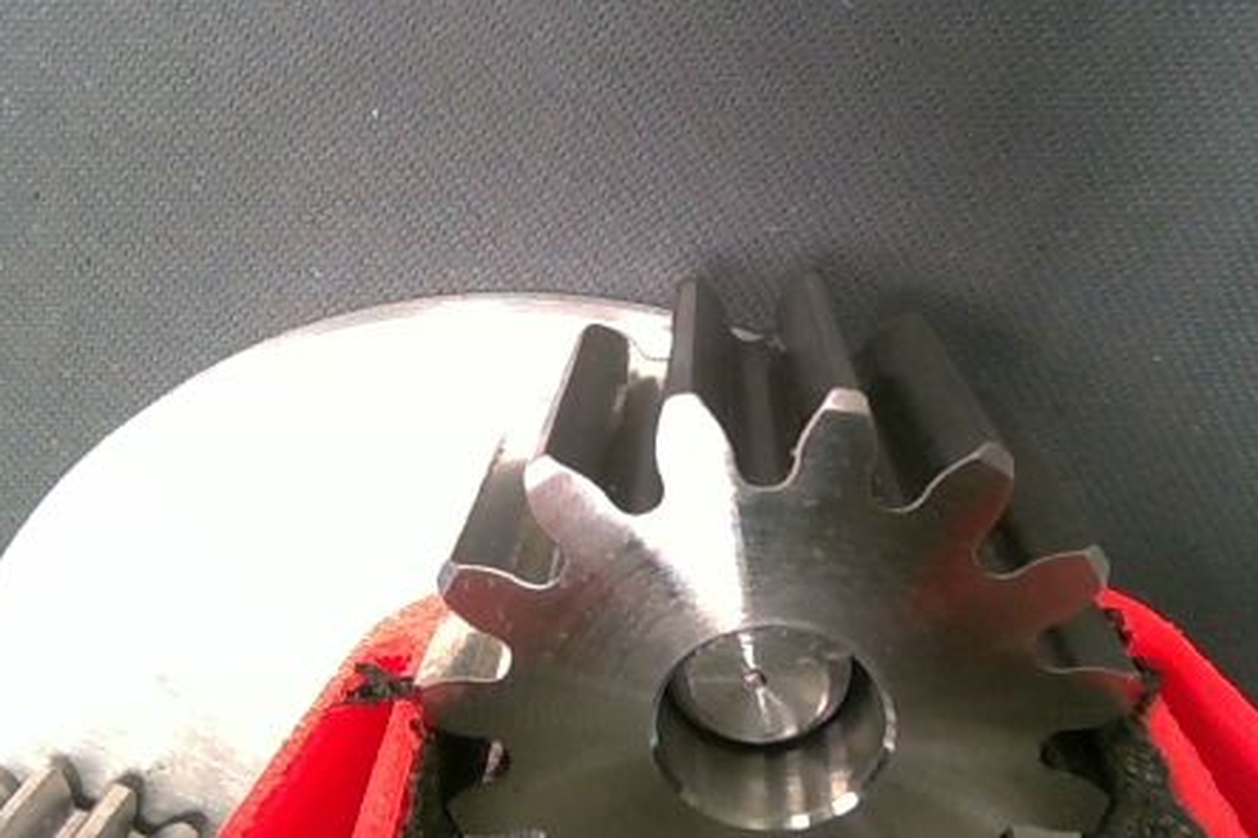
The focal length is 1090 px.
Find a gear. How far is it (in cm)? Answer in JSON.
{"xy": [779, 700], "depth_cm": 7.9}
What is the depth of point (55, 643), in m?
0.117
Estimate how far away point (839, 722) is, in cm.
7.8
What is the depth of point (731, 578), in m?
0.070
